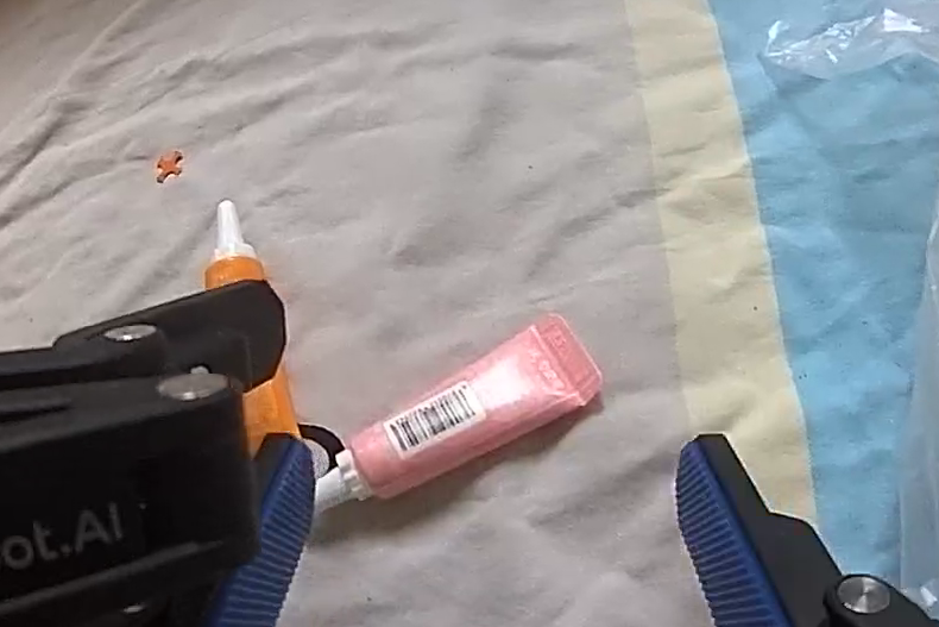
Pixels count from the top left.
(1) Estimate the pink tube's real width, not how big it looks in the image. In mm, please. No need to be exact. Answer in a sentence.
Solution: The width across the pink tube works out to 18 millimeters.
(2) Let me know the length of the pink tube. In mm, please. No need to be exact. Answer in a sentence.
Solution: Based on the photo, the length of the pink tube is estimated at 66 millimeters.
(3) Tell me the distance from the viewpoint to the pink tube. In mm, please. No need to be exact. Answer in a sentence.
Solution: From where the picture was taken, the pink tube is about 164 millimeters away.
